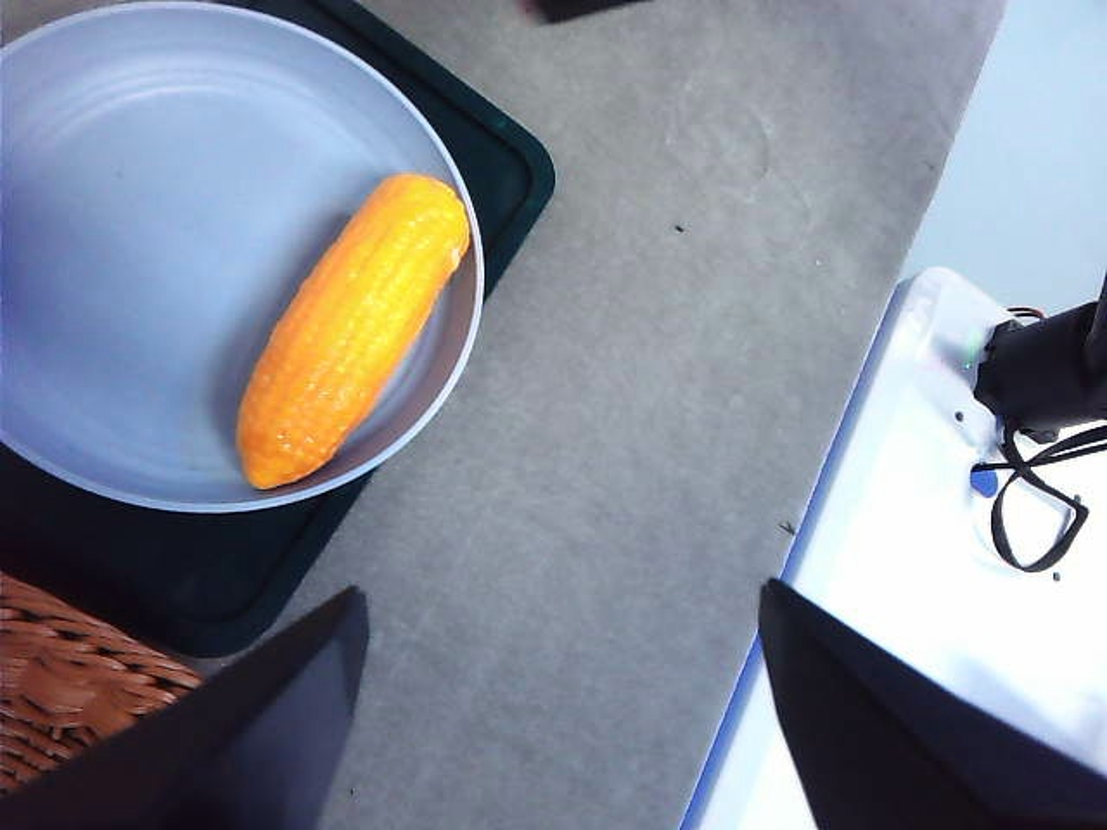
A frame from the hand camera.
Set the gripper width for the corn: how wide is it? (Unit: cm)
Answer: 4.6 cm
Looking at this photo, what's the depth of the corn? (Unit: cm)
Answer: 29.3 cm
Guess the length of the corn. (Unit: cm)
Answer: 13.8 cm
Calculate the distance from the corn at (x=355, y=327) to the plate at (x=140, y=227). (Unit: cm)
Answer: 10.2 cm
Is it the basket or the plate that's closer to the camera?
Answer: the basket
